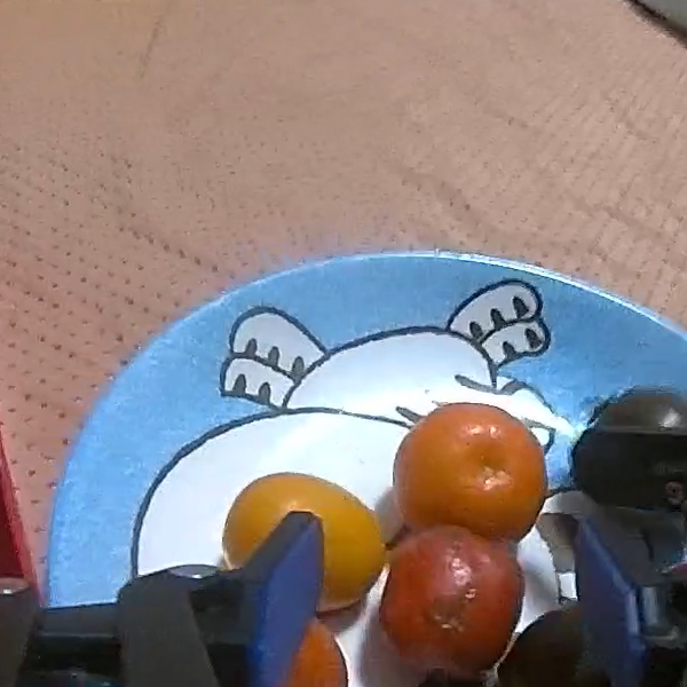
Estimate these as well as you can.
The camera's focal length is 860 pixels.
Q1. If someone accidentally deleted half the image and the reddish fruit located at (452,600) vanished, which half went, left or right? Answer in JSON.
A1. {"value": "right"}

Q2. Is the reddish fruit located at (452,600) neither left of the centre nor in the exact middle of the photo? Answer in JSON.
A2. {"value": "yes"}

